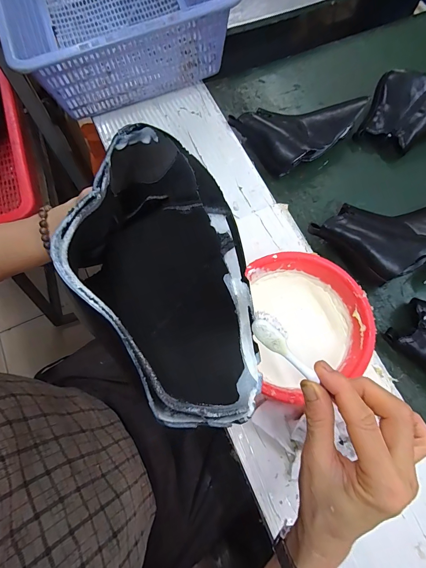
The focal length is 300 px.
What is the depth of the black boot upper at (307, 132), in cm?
59.4
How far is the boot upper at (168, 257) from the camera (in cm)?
20.6
